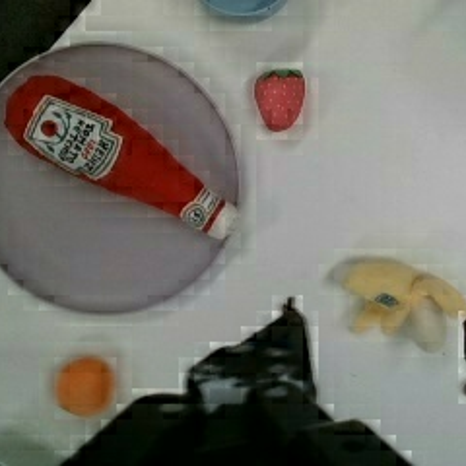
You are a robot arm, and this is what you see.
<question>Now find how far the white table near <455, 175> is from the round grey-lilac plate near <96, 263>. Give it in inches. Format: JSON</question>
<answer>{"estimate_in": 14.0}</answer>
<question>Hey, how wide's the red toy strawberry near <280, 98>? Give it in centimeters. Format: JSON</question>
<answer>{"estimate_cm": 4.4}</answer>
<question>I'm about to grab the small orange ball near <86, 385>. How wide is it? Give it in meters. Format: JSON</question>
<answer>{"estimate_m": 0.059}</answer>
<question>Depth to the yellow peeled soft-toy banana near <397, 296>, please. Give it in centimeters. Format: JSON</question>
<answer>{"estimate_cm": 56.4}</answer>
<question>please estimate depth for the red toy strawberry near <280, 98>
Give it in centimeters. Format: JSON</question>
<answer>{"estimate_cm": 55.2}</answer>
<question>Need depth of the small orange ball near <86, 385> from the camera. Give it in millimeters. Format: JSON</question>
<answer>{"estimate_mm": 557}</answer>
